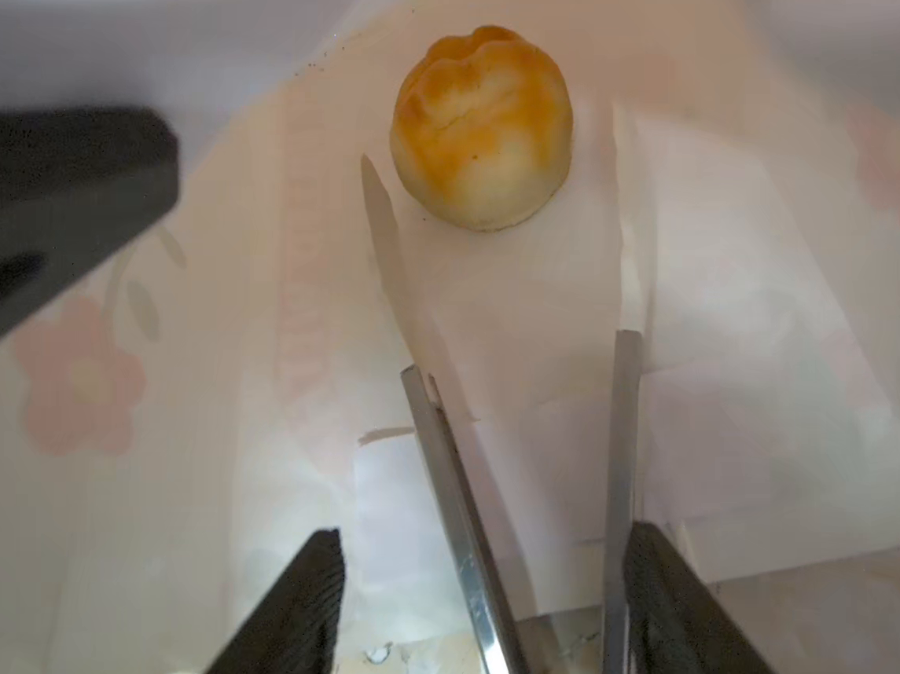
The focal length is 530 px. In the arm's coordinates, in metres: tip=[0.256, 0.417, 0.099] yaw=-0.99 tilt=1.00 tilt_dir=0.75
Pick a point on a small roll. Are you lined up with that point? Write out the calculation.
Small roll: at (481, 131)
Going straight down, the gripper lands at: (545, 572)
Error right in the image ≈ -0.006 m
Error up in the image ≈ 0.129 m
Image right, in the arm's axes = (cos(yaw), sin(yaw)) = (cos(-0.99), sin(-0.99)) = (0.549, -0.836)
Image up, in the arm's axes = (-sin(yaw), cos(yaw)) = (0.836, 0.549)
Move = error right * image right + error up * image up = -0.006 * (0.549, -0.836) + 0.129 * (0.836, 0.549) = (0.105, 0.076) m
Target = tip + move = (0.256, 0.417) + (0.105, 0.076) = (0.361, 0.493) m
Length of the move = sqrt(0.105^2 + 0.076^2) = 0.130 m
Lined up (within 0.02 m)? 0.130 >= 0.02, so no
